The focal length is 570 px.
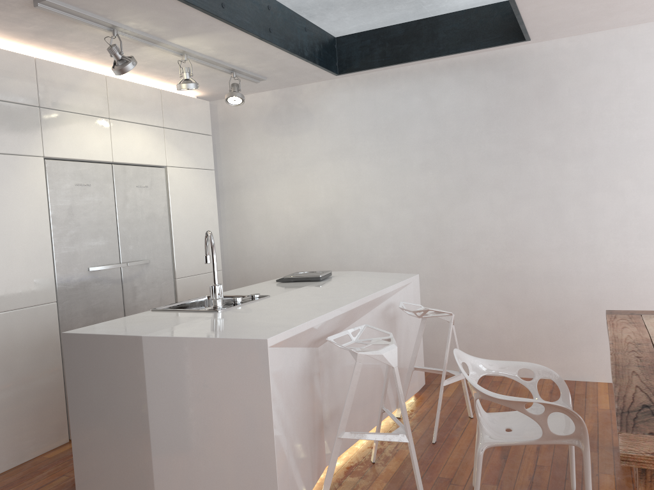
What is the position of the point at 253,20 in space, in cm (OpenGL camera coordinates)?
(-46, 140, -353)

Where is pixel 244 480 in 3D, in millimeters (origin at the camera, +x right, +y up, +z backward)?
(-329, -947, -2273)

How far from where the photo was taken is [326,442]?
9.57 feet

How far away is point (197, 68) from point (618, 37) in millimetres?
3009

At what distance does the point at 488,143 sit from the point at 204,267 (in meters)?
2.58

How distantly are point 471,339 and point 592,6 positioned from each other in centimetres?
249

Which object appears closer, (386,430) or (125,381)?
(125,381)

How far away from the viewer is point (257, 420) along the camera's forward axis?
2251mm

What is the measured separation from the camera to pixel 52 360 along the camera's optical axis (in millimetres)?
3545

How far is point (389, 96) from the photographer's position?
4.65m

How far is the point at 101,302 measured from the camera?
3.92 m

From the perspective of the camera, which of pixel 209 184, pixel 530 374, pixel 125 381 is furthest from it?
pixel 209 184

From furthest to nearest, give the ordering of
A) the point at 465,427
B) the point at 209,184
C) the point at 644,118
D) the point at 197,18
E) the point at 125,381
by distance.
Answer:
the point at 209,184, the point at 644,118, the point at 465,427, the point at 197,18, the point at 125,381

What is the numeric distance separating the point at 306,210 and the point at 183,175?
1.10 meters

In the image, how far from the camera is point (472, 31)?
13.8 feet

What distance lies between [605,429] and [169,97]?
3.92 metres

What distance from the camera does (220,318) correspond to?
2633 millimetres

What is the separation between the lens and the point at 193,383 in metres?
2.28

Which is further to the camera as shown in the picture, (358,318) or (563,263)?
(563,263)

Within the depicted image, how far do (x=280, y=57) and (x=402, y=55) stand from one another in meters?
0.99

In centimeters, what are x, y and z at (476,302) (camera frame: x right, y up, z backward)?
(118, -45, -447)

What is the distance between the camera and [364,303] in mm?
3160

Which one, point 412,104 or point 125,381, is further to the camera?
point 412,104
